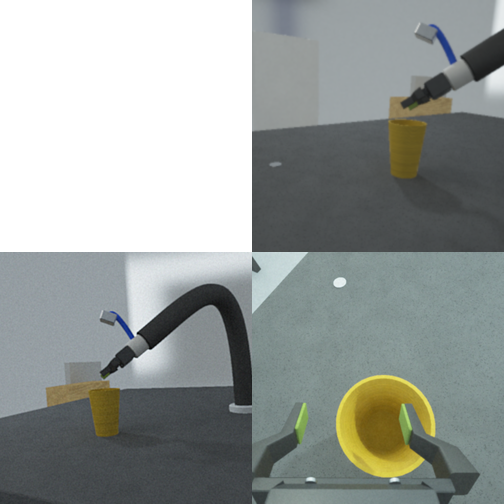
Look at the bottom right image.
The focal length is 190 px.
Which way must you shift to be aligned with the cup seen at (380, 425): left or right?
Answer: The cup seen at (380, 425) lies to the gripper's right.
Along the approach axis only, how far from the fingertips to the coin seen at (339, 282)?
Answer: Depth-wise, along the approach, the coin seen at (339, 282) lies in front of the fingers by 307 millimetres.
Is the coin seen at (339, 282) located on the left relative to the gripper in this image?
Answer: Yes.
How deep is the cup seen at (380, 425) relative to the fingertips, in the gripper's pointing direction?
Answer: Only counting the approach direction, the cup seen at (380, 425) is forward of the fingertip plane by 84 millimetres.
As seen by the hand camera, should the hand move up or down to line up on the cup seen at (380, 425)?
Answer: In the gripper's camera frame, the direction toward the cup seen at (380, 425) is down.
